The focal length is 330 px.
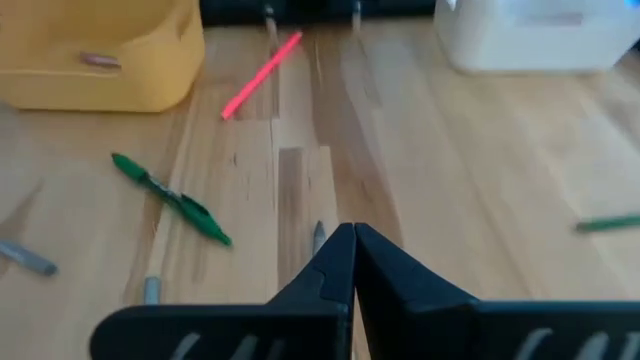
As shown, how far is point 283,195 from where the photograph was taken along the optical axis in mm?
250

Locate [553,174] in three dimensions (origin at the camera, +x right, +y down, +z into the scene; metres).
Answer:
(0.185, -0.005, 0.261)

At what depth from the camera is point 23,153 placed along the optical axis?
0.910 feet

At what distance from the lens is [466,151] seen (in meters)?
0.277

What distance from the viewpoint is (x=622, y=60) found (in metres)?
0.357

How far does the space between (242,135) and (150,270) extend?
0.133 meters

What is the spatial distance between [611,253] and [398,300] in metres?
0.241

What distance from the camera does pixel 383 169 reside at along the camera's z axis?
0.870 feet

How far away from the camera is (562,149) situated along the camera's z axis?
27.8 centimetres

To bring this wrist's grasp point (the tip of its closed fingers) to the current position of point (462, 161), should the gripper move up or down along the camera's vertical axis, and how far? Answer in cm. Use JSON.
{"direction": "up", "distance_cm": 3.4}

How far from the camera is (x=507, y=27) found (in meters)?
0.302

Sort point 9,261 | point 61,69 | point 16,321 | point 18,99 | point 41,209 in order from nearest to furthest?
point 16,321 < point 9,261 < point 41,209 < point 18,99 < point 61,69

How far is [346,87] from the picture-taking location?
33.1cm

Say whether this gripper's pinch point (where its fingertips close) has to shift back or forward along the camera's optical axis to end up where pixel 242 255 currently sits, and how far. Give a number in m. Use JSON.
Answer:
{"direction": "forward", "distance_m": 0.110}

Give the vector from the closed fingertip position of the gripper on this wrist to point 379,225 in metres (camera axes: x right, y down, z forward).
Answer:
(0.028, 0.014, 0.124)

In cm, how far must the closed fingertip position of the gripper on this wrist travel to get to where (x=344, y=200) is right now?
13.8

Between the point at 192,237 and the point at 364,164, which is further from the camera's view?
the point at 364,164

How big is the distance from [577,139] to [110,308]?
0.384 m

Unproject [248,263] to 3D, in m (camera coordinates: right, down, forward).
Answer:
(-0.052, 0.055, 0.216)

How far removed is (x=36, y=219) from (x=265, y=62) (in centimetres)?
24.9

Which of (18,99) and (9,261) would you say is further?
(18,99)

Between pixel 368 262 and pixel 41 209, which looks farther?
pixel 41 209

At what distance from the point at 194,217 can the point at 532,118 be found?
0.308 m

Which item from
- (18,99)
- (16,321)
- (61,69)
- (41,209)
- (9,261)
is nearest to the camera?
(16,321)

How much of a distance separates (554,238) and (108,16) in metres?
0.471

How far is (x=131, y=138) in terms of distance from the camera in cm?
28.8

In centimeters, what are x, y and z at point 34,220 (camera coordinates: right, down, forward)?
(-21.5, 3.0, 23.6)
